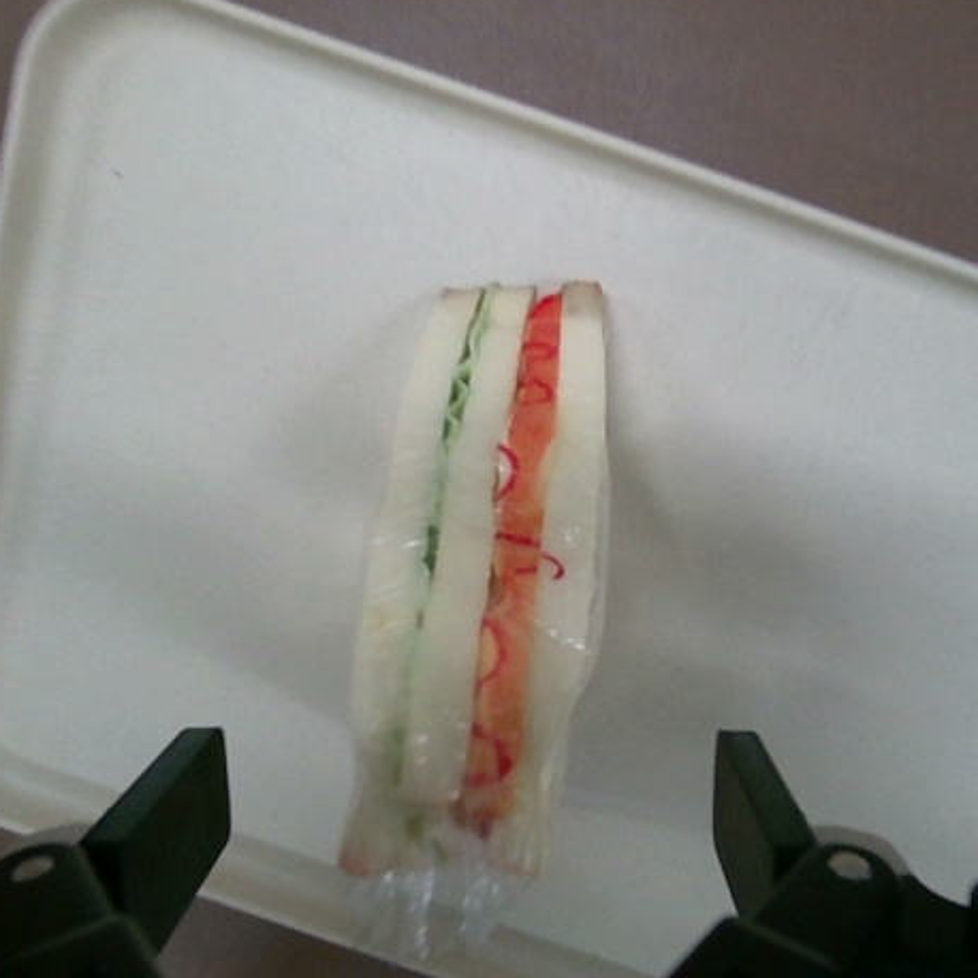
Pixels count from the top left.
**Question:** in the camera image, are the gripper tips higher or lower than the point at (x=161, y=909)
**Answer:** In the camera image, the gripper tips appear higher than the point at (x=161, y=909).

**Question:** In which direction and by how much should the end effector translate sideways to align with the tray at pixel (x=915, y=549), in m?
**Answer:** Compared with the fingertips, the tray at pixel (x=915, y=549) sits off to the side by 0.122 meters right.

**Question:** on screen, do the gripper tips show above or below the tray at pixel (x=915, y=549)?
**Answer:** The gripper tips appear below the tray at pixel (x=915, y=549) in the picture.

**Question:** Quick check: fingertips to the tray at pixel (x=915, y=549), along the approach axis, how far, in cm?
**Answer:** Only counting the approach direction, the tray at pixel (x=915, y=549) is forward of the fingertip plane by 8.2 centimeters.

